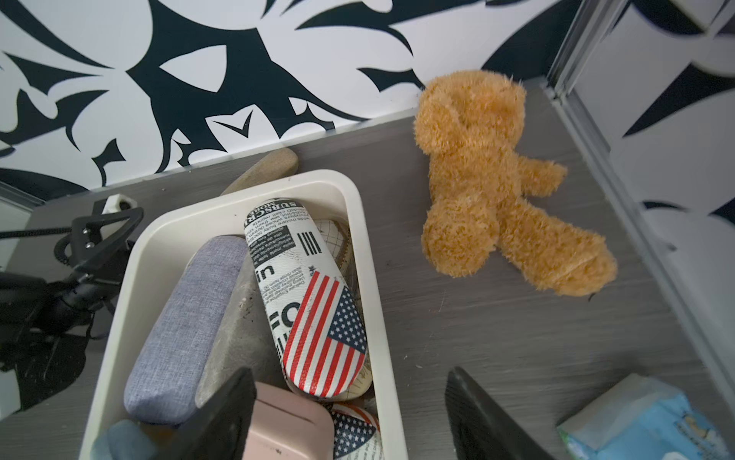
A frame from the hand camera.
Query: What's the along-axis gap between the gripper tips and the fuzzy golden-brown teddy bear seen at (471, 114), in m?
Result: approx. 0.306m
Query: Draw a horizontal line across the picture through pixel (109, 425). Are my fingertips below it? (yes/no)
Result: no
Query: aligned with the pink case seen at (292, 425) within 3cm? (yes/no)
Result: no
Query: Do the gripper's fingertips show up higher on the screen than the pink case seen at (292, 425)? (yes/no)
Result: yes
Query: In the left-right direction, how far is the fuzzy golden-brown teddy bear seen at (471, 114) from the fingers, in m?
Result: right: 0.151m
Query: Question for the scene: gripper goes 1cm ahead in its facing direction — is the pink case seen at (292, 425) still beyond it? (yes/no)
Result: yes
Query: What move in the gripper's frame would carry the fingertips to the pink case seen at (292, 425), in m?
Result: left: 0.036m / down: 0.069m / forward: 0.022m
